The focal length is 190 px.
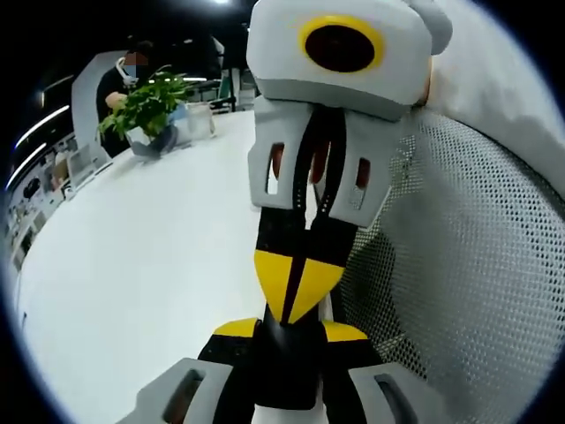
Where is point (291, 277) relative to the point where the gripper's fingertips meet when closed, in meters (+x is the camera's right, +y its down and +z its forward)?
(0.002, -0.025, -0.029)

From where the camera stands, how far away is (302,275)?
0.303 ft

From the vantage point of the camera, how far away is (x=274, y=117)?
3.32 inches

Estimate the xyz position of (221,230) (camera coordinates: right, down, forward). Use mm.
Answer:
(-81, 2, 202)

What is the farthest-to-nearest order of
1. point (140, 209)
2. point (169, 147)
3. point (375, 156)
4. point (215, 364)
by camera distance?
point (169, 147)
point (140, 209)
point (375, 156)
point (215, 364)

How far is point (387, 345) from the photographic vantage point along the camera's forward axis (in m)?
0.119

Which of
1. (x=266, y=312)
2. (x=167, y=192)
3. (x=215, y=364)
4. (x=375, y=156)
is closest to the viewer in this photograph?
(x=215, y=364)

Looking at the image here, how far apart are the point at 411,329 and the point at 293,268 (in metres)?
0.111

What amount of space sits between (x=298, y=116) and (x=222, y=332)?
118 millimetres

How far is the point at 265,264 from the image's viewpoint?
0.093 metres

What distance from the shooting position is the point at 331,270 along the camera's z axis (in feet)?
0.298

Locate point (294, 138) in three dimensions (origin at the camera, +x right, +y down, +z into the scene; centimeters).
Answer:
(0.1, -4.5, 8.6)

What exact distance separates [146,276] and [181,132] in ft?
1.840

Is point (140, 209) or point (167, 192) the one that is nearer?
point (140, 209)

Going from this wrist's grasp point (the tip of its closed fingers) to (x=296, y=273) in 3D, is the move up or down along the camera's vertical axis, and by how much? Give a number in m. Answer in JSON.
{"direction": "up", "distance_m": 0.027}

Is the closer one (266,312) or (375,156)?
(375,156)

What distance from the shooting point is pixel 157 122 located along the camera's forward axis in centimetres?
42.3

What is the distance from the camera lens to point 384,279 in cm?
14.6

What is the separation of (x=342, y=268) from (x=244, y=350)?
6.2 centimetres

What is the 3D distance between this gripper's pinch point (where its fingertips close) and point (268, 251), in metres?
0.051

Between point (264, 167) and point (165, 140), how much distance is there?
0.606 meters

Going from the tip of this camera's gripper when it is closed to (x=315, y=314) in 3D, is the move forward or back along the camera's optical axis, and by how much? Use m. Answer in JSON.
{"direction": "back", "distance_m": 0.021}

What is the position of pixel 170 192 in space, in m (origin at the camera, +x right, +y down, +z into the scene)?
(-0.215, -0.065, 0.275)

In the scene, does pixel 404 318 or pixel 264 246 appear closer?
pixel 264 246

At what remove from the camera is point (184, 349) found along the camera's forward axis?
0.335 ft

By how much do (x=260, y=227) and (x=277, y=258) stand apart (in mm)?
17

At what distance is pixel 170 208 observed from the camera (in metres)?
0.236
